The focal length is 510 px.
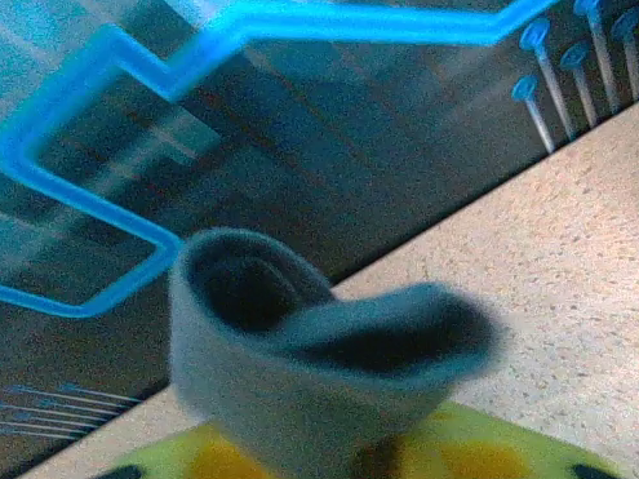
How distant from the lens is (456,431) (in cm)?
7.2

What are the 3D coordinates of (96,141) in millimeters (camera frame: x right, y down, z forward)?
(-128, -57, 295)

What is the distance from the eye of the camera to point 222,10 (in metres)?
0.250

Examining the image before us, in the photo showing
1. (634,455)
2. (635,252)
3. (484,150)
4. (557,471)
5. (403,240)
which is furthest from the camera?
(403,240)

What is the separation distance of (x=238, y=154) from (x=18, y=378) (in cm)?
33.0

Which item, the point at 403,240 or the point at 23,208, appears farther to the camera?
the point at 403,240

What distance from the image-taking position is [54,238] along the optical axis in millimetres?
349

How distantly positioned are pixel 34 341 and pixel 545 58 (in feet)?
1.498

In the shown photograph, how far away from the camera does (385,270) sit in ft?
1.488

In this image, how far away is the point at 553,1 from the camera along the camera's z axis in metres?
0.288

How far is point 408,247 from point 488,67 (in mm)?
178

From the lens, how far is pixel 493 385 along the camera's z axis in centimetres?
36.6

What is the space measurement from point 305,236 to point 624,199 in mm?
243

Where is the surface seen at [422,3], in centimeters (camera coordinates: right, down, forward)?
(5.7, -13.0, 27.1)

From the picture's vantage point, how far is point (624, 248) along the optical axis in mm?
346

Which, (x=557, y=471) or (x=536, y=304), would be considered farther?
(x=536, y=304)

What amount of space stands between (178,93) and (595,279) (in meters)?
0.304

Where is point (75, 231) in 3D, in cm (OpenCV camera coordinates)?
(-16.4, -0.5, 34.8)

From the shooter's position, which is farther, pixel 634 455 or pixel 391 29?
pixel 634 455

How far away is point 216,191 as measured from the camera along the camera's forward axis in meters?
0.349

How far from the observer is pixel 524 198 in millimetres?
401

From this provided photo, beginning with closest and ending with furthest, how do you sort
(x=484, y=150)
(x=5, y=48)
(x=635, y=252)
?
(x=5, y=48), (x=635, y=252), (x=484, y=150)
